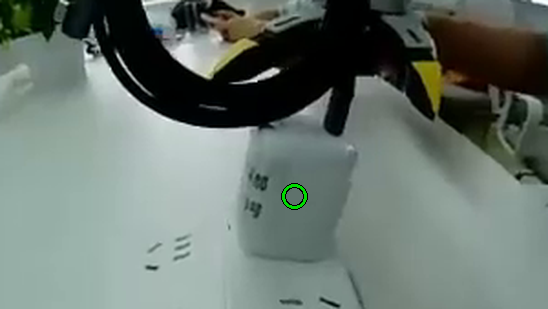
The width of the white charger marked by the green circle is 4cm.
